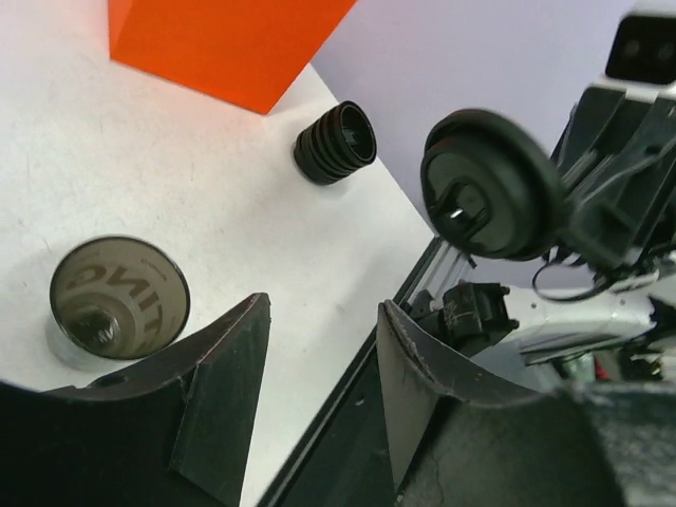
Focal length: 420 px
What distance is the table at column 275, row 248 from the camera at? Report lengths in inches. 20.1 in
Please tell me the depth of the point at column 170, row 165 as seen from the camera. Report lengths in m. 0.458 m
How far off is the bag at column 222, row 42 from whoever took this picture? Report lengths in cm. 47.4 cm
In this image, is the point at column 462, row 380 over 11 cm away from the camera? no
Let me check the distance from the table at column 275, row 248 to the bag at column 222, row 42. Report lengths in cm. 24.6 cm
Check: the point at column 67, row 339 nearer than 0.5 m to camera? yes
